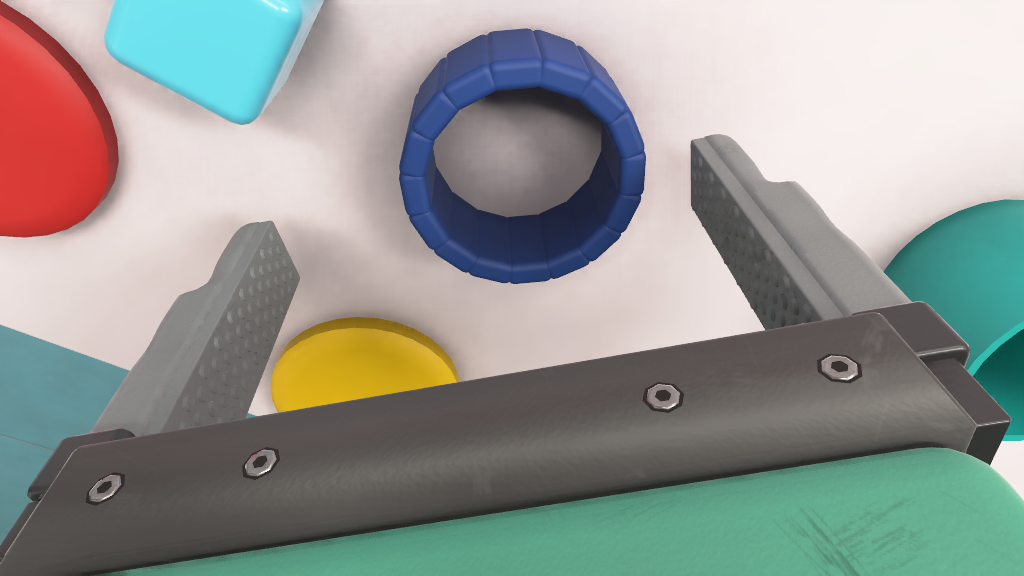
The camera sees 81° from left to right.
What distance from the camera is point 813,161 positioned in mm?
190

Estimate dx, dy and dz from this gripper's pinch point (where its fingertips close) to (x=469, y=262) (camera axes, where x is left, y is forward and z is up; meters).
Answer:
(0.004, 0.006, -0.013)

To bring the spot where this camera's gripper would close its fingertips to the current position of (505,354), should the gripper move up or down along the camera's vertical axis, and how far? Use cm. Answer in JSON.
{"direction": "down", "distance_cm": 4.6}

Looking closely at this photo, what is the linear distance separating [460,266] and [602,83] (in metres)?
0.062

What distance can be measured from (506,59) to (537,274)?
6.0cm

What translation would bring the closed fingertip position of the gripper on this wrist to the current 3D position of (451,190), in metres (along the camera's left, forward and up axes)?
(0.011, 0.023, 0.010)

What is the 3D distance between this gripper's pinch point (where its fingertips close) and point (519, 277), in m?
0.023

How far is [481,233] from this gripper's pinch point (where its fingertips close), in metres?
0.018

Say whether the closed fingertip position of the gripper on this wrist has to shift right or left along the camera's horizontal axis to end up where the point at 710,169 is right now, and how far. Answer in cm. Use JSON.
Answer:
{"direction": "right", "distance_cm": 5.4}

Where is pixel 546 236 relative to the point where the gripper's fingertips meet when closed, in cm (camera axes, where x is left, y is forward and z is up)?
(-1.8, 1.9, -0.5)

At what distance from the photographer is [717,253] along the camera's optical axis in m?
0.209

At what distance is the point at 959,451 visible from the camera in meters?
0.064

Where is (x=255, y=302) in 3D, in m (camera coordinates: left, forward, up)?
(0.061, 0.144, -0.003)

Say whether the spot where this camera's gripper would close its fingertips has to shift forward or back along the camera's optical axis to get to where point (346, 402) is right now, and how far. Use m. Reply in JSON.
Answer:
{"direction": "back", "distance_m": 0.082}

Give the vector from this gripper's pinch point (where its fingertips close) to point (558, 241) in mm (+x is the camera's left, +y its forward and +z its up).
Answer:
(-21, 14, -7)

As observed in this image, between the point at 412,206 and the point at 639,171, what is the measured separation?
0.060 m

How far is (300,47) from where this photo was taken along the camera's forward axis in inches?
6.02

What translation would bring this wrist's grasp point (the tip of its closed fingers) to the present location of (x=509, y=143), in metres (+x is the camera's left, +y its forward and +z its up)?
(-0.007, 0.018, 0.023)

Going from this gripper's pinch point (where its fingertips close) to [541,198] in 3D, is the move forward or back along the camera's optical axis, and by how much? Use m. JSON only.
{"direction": "forward", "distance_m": 0.029}

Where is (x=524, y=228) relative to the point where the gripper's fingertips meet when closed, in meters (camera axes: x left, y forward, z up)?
(-0.011, 0.025, -0.002)
